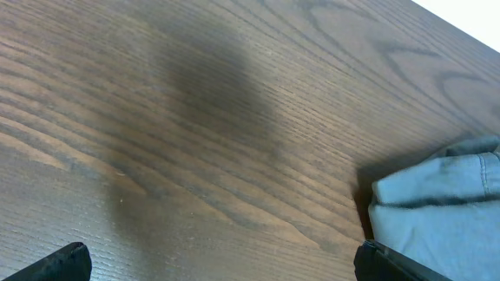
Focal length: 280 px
(1) Could you work out how far sideways the hand must move to line up with the grey cloth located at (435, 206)?
a. 8.4 inches right b. 8.4 inches left
Solution: a
(2) Along the gripper's pointing direction, how far is the fingertip plane from the grey cloth?
a. 3.1 inches b. 6.4 inches c. 13.0 inches d. 26.5 inches
Solution: b
